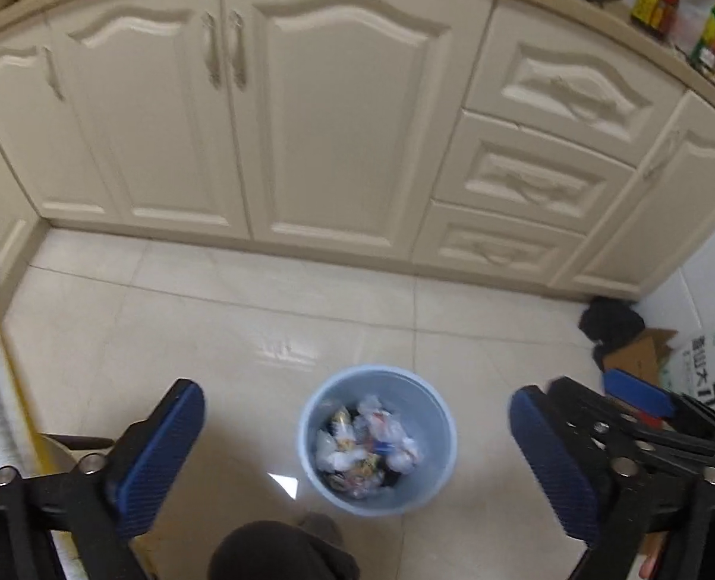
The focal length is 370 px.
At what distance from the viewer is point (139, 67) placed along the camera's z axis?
1.218 ft

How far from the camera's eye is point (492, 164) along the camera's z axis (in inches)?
18.39

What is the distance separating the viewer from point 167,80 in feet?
1.287

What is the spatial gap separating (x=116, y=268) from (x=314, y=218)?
0.500 meters

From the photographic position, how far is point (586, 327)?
0.767m

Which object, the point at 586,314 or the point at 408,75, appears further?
the point at 586,314

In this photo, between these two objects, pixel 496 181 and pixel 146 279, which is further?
pixel 146 279

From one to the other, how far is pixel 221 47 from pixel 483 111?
32.4 cm

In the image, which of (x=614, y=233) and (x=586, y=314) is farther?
(x=586, y=314)

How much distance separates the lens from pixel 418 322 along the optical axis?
0.750 m

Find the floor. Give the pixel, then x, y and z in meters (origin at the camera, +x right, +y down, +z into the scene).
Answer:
(235, 317), at (-0.237, 0.055, 0.706)

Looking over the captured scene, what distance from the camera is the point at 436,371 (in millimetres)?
697

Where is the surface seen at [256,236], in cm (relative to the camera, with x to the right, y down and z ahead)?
(-18.6, -9.8, 67.0)

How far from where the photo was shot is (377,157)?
0.488m

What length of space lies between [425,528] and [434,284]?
49.9 centimetres

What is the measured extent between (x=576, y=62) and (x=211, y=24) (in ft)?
1.371

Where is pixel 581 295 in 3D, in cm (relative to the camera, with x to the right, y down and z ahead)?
(50.8, 1.6, 74.5)

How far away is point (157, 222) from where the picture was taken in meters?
0.652

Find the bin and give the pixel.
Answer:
(437, 424)

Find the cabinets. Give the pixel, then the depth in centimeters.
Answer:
(342, 116), 43.6 centimeters
